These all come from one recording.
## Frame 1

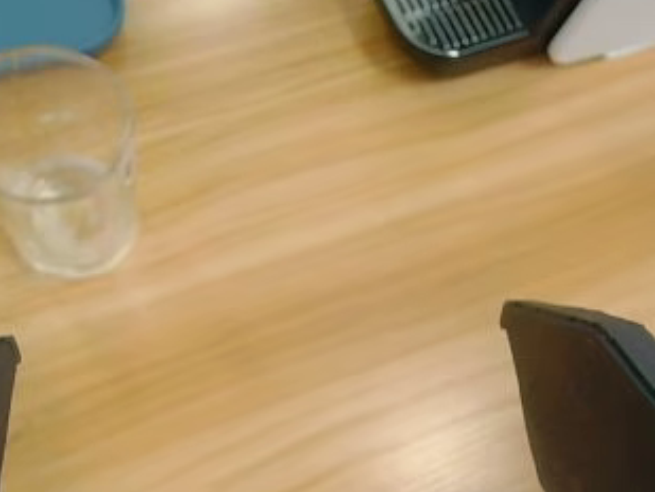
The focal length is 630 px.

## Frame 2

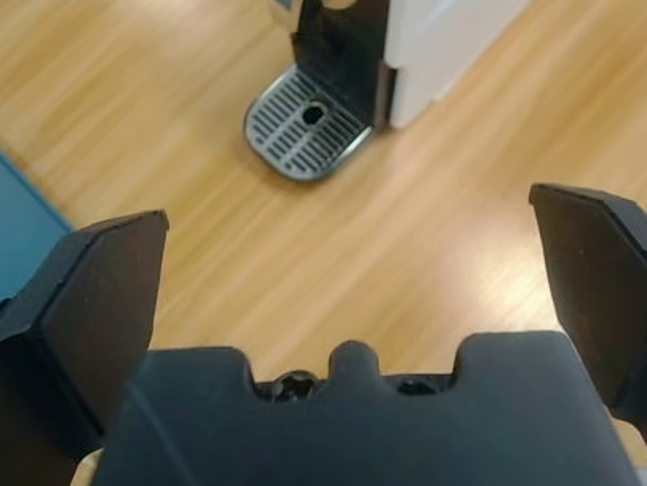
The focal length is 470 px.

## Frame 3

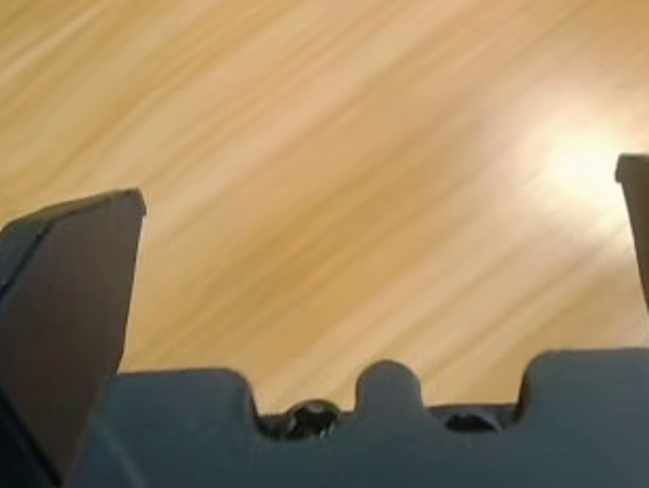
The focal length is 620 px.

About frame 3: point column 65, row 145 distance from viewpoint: 266 millimetres
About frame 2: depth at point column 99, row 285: 97 millimetres
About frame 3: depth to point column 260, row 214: 264 millimetres
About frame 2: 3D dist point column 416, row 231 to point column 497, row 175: 81 millimetres
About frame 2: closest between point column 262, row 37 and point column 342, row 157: point column 342, row 157
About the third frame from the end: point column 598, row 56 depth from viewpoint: 446 millimetres
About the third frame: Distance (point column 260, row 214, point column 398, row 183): 60 millimetres
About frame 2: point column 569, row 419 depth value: 48 millimetres
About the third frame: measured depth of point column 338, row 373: 264 millimetres
